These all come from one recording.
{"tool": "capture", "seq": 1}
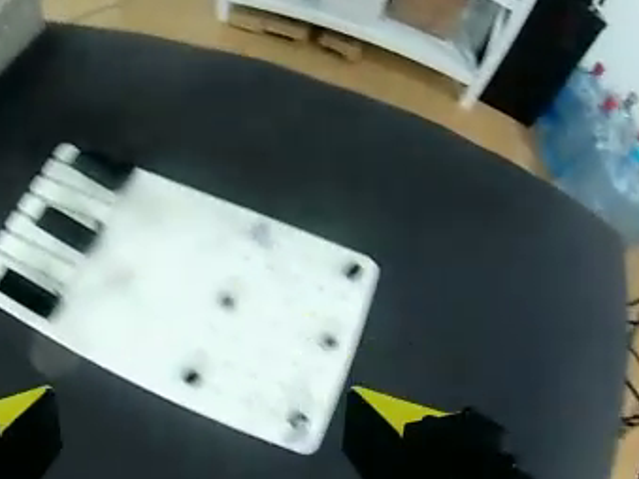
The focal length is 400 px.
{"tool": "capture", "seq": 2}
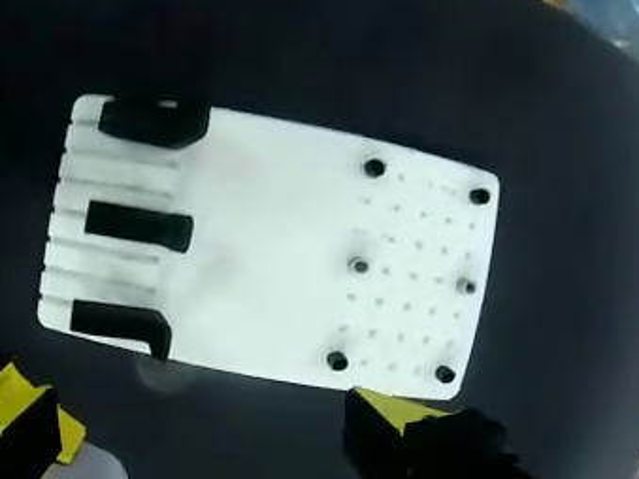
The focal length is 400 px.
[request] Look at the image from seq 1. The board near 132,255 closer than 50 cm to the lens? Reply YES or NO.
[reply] YES
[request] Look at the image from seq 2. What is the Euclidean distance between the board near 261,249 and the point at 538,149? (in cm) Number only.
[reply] 23.1
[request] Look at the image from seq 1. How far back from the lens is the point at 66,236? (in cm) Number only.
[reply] 24.9
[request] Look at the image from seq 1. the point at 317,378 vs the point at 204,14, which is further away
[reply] point at 204,14
